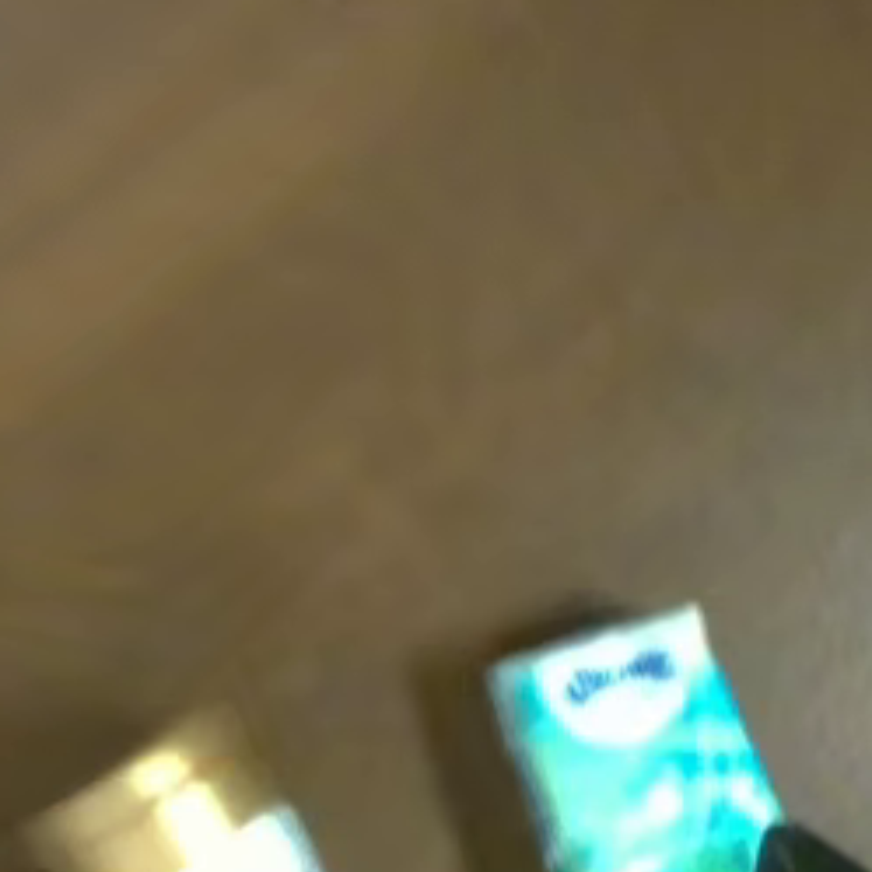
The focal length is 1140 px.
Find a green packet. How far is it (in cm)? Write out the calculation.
Location: (621, 723)
Edge pixels: (544, 825), (746, 744)
Span in the image = sqrt((746 - 544)^2 + (825 - 744)^2) = 218 px
Actual span ≈ 5.1 cm
Depth = focal length * actual span / span in the image = 1140 * 5.1 / 218 = 26.7 cm
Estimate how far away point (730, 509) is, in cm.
30.7
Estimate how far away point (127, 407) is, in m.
0.312
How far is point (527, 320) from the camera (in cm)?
31.7
